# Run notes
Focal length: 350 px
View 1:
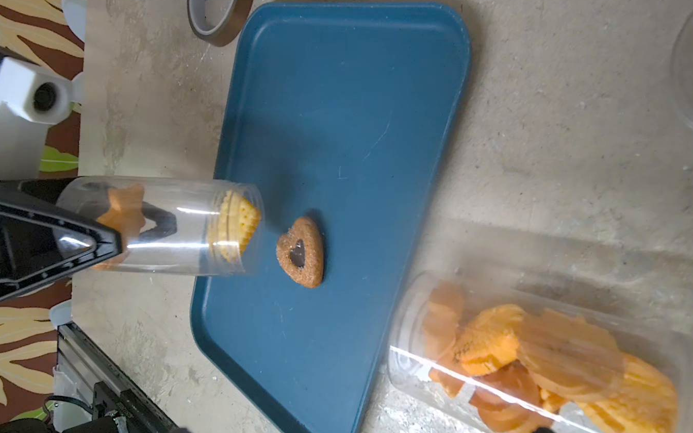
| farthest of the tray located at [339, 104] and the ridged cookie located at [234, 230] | The tray. |
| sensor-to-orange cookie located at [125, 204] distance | 23.9 cm. |
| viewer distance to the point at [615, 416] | 13.0 cm. |
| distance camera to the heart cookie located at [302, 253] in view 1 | 26.5 cm. |
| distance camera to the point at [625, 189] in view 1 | 16.3 cm. |
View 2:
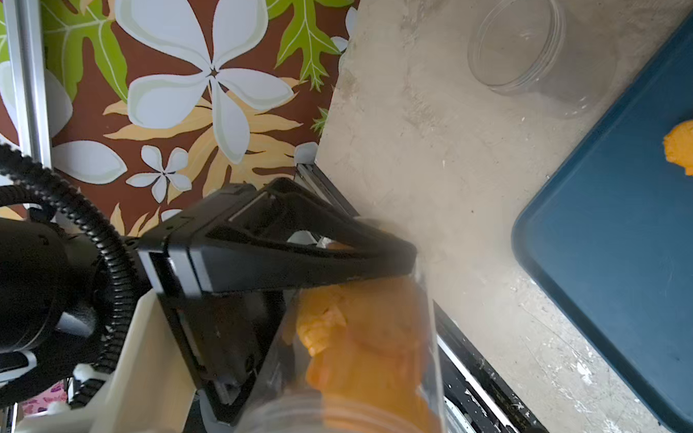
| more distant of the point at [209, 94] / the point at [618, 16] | The point at [209, 94]. |
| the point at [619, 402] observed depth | 27.8 cm. |
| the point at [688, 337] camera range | 24.3 cm. |
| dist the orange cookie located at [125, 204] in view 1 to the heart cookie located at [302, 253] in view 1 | 12.2 cm. |
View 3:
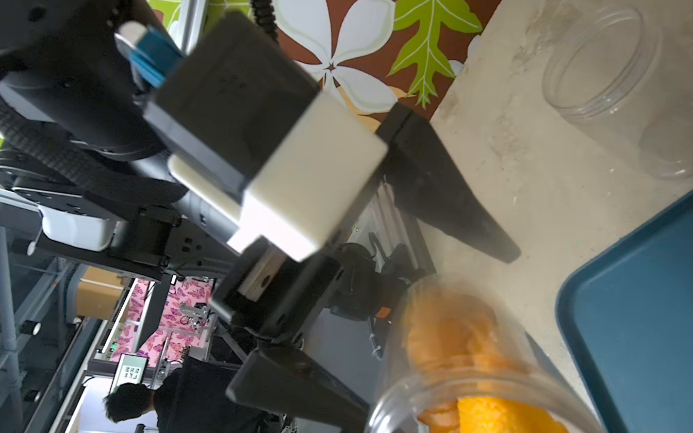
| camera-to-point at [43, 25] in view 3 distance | 11.9 cm. |
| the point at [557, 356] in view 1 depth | 13.9 cm. |
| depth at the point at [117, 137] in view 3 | 15.0 cm. |
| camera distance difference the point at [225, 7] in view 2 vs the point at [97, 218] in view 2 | 40.1 cm. |
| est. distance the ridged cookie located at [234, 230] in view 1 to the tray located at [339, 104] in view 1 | 11.6 cm. |
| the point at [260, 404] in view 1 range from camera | 29.4 cm. |
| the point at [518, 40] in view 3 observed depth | 48.3 cm. |
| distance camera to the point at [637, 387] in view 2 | 25.9 cm. |
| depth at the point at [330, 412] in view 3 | 13.7 cm. |
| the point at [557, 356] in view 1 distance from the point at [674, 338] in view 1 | 6.0 cm. |
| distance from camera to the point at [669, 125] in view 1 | 15.5 cm. |
